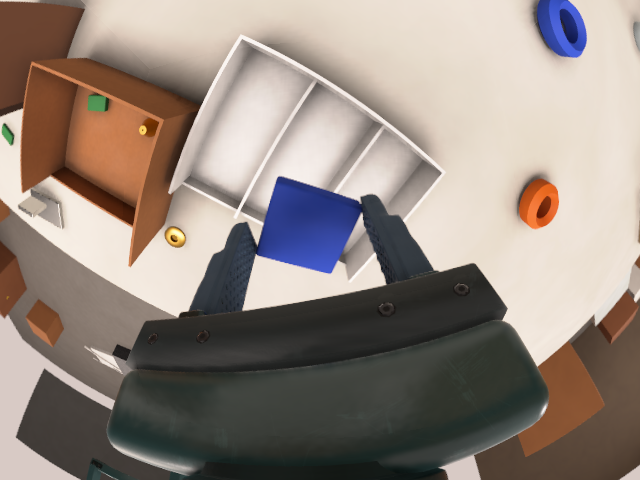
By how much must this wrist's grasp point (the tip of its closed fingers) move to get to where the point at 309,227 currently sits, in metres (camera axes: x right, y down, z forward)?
(0.003, 0.004, -0.012)

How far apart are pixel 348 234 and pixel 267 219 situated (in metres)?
0.047

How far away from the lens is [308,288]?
35.7cm

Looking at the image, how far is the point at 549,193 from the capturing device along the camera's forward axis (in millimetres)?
245

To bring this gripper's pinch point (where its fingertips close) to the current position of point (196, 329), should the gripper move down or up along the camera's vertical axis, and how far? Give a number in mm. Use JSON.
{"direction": "down", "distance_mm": 37}

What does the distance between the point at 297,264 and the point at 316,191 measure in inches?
1.89

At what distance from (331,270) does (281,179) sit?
0.065 metres

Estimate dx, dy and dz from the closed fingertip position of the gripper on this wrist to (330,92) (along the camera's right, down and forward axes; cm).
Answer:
(1.9, -13.3, 6.4)

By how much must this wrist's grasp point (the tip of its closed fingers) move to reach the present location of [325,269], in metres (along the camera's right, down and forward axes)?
(0.012, 0.029, 0.006)

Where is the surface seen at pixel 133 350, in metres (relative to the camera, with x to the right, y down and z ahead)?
(-0.060, 0.036, 0.060)

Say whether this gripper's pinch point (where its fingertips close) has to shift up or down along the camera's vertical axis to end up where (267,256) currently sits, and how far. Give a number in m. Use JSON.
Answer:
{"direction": "down", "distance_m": 0.021}

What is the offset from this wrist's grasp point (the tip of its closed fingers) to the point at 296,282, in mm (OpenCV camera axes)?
(-25, 70, 198)

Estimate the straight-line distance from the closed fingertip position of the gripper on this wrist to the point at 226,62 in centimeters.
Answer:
14.6

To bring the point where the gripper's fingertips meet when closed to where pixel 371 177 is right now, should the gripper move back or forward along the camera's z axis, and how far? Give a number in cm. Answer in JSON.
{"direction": "forward", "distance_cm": 11.6}

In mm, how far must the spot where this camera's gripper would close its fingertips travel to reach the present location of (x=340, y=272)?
203

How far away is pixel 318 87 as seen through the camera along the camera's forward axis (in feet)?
0.699

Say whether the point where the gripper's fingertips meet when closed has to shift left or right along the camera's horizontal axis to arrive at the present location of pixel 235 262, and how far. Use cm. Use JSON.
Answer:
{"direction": "left", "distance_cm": 3.3}

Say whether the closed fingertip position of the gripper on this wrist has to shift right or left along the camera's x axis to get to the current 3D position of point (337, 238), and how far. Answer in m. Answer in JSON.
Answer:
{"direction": "right", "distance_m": 0.019}

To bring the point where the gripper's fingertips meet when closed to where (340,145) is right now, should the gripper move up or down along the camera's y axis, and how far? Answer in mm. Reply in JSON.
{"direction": "up", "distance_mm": 87}

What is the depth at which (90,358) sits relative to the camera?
6.829 feet
